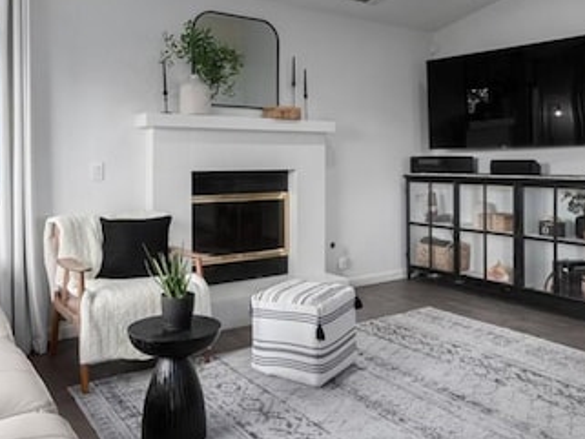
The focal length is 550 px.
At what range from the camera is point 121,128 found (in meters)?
3.94

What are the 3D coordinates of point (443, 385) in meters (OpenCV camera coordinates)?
(0.80, 0.86, 3.03)

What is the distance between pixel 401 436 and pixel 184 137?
8.29ft

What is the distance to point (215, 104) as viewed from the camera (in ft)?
14.3

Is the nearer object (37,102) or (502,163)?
(37,102)

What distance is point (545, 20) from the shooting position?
463 cm

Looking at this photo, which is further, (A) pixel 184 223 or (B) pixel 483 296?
(B) pixel 483 296

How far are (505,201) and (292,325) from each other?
2.64 meters

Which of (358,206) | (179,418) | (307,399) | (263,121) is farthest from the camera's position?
(358,206)

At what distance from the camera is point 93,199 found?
389cm

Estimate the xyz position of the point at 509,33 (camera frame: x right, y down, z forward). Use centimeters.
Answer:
(200, -172, 491)

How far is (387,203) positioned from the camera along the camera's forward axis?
18.2 feet

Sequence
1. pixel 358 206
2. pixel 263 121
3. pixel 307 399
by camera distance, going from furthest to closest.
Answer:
pixel 358 206 > pixel 263 121 > pixel 307 399

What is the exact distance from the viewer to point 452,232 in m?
5.18

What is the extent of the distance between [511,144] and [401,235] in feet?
4.76

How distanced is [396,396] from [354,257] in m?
2.51

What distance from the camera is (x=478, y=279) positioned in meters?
4.97

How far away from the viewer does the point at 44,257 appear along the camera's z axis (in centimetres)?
368

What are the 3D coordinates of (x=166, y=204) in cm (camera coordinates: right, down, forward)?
(-91, -12, 399)

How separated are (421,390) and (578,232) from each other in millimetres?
2141

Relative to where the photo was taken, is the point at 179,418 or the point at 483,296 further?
the point at 483,296

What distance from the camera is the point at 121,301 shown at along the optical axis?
3053mm

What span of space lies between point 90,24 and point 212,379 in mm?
2526
